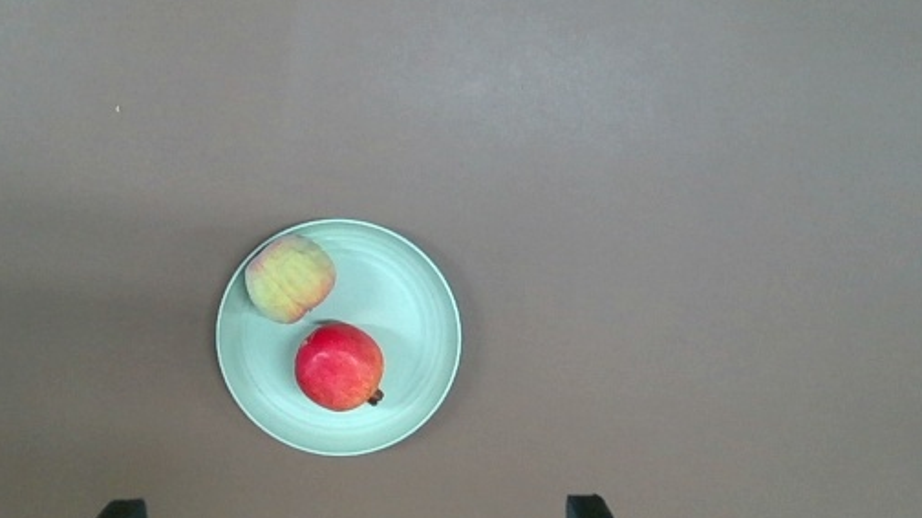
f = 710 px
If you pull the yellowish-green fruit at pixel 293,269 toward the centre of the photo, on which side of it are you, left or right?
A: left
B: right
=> B
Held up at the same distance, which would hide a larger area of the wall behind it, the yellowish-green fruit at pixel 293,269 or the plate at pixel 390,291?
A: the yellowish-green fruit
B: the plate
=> B
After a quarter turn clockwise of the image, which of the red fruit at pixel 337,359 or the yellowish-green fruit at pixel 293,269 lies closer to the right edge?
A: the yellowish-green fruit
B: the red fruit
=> A
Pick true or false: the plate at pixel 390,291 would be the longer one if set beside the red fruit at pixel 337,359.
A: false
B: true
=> B
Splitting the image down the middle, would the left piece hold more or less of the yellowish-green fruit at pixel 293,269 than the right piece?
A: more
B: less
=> A
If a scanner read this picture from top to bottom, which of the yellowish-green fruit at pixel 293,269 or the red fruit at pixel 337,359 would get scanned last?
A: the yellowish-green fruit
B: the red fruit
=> B
